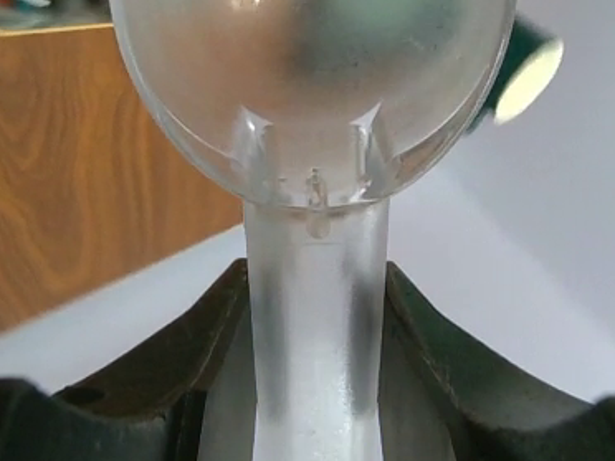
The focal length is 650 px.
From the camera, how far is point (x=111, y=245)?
roughly 57.5 centimeters
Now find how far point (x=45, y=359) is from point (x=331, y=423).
roughly 56.4 centimeters
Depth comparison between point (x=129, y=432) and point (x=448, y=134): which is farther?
point (x=448, y=134)
